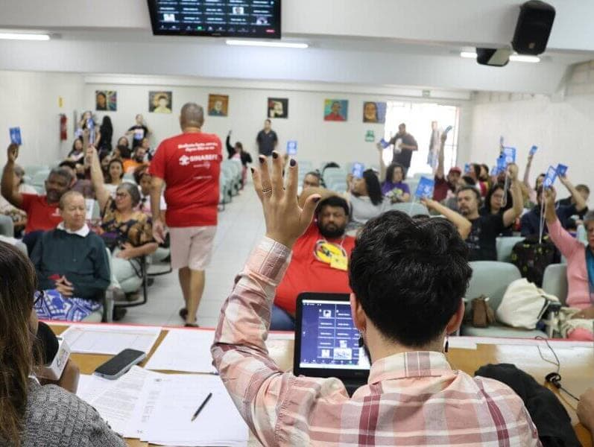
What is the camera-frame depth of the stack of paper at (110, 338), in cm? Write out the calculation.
Edge pixels: (60, 335), (157, 339)
Physical span across the line of sight ≈ 37.5 cm
Span in pixels = √((157 - 60)² + (339 - 335)²) = 97 px
Focal length ≈ 570 px
Distance from the camera = focal length · physical span / span in pixels = 570 · 37.5 / 97 = 220.4 cm
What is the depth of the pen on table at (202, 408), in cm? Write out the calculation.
Edge pixels: (212, 392), (191, 421)
Physical span across the line of sight ≈ 10.6 cm
Span in pixels = √((212 - 191)² + (421 - 392)²) = 36 px
Distance from the camera = focal length · physical span / span in pixels = 570 · 10.6 / 36 = 167.8 cm
